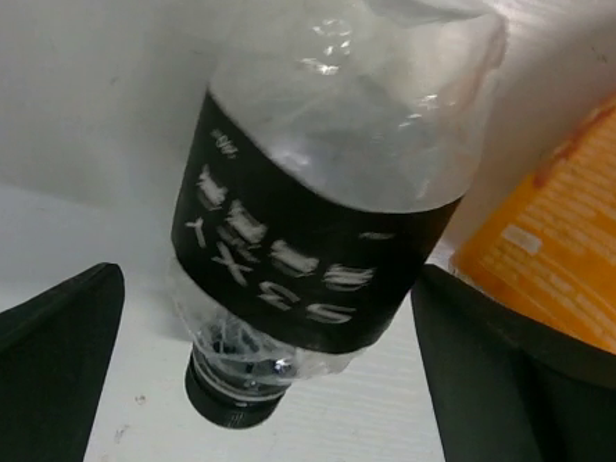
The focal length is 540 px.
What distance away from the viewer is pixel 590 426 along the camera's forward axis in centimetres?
6.4

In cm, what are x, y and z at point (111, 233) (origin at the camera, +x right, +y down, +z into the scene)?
(-6.4, 0.1, 17.3)

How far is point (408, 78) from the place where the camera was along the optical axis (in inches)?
5.42

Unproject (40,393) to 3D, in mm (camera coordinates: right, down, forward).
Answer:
(-51, 31, 101)

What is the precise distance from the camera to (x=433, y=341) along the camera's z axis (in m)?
0.132

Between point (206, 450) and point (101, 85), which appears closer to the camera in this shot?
point (101, 85)

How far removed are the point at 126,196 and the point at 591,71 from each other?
145 millimetres

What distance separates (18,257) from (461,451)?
145mm

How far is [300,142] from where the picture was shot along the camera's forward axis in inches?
4.59

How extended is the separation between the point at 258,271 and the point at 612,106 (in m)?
0.106

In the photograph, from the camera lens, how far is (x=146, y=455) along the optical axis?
23.2 centimetres

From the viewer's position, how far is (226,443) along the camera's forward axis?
0.232 metres

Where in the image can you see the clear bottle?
(325, 140)

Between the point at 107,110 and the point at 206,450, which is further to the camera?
the point at 206,450

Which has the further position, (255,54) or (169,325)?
(169,325)

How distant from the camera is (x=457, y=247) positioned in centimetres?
18.7

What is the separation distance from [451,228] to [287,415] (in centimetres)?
10.5

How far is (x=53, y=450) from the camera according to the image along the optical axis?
4.22 inches
